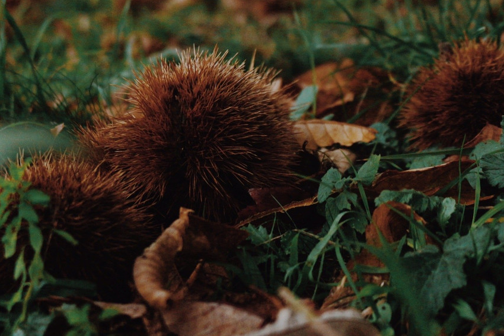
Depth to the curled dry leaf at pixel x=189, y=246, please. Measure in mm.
approximately 291 millimetres

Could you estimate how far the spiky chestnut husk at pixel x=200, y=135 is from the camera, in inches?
approximately 12.1 inches

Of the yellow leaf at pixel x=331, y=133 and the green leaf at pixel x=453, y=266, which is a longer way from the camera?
the yellow leaf

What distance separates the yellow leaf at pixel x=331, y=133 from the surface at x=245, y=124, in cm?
approximately 6.6 centimetres

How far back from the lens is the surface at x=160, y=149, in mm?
approximately 307 millimetres

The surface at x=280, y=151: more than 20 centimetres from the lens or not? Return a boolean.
true

